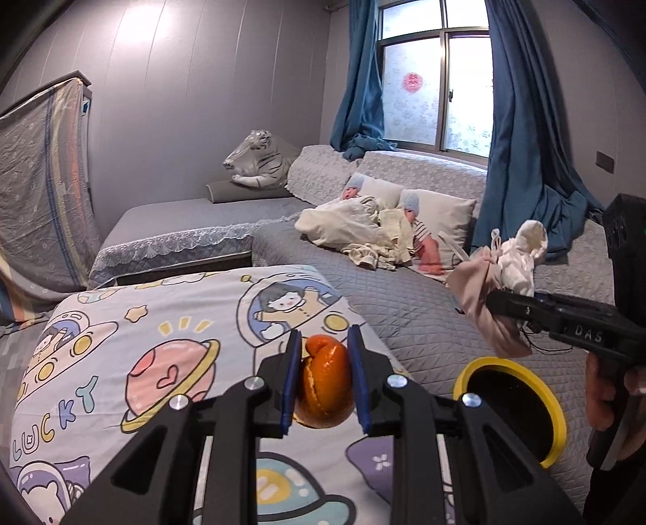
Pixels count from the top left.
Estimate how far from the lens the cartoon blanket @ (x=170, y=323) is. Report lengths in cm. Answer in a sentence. The cartoon blanket @ (x=170, y=323) sits about 38 centimeters away.
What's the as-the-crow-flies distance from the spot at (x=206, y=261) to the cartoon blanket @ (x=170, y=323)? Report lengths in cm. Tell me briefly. About 94 centimeters apart.
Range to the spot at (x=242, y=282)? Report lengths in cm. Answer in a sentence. I'd estimate 52 centimeters.
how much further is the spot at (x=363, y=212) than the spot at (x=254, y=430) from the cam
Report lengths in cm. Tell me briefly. Around 97 centimeters deeper.
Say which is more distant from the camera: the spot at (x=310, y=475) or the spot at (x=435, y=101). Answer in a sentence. That's the spot at (x=435, y=101).
